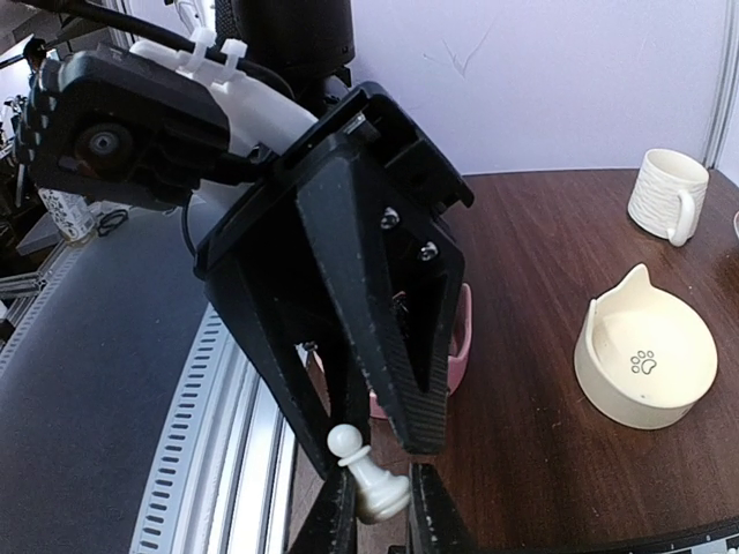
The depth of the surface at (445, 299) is 0.125 m.
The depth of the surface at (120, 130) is 0.075 m.
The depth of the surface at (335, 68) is 0.162 m.
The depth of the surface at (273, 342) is 0.109 m.
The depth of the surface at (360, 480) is 0.082 m.
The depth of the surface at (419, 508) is 0.070 m.
